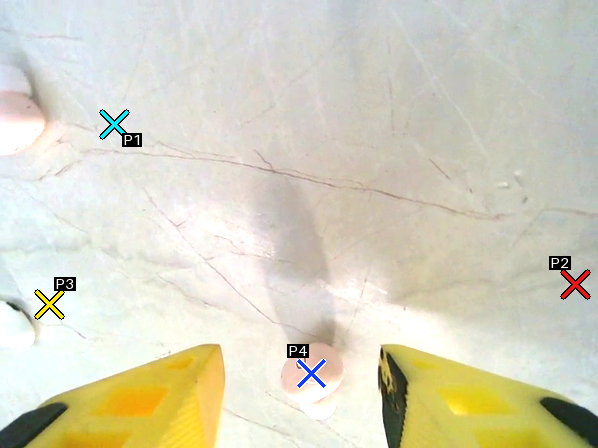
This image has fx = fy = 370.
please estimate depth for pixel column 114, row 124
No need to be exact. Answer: 11 centimeters
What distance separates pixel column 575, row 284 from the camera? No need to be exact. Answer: 9 centimeters
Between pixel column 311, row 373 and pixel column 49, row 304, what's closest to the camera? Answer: pixel column 311, row 373
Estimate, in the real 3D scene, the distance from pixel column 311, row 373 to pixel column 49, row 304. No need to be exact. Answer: 12 centimeters
